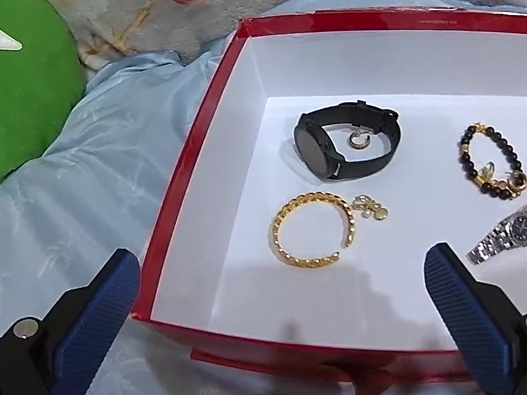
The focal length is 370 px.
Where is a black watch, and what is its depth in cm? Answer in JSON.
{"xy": [314, 144], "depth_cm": 26.6}
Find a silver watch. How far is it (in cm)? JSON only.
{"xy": [518, 228], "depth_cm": 21.8}
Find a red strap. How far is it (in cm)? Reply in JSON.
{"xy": [370, 383], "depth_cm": 14.3}
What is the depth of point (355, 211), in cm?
26.1
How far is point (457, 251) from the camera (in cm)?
22.4
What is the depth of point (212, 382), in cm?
18.8
